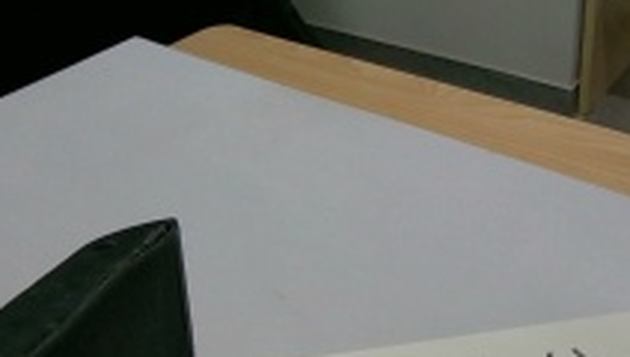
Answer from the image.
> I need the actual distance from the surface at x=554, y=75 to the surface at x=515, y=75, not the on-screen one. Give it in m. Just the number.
0.11
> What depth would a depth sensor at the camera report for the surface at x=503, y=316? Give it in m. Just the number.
0.31
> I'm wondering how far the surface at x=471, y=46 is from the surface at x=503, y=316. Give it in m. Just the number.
1.44
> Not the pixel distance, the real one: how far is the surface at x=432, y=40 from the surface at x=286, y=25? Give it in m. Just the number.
0.40
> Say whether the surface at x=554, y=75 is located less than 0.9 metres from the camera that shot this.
Nope.
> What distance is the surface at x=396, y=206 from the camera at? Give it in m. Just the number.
0.40
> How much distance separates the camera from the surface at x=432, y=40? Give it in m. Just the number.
1.73
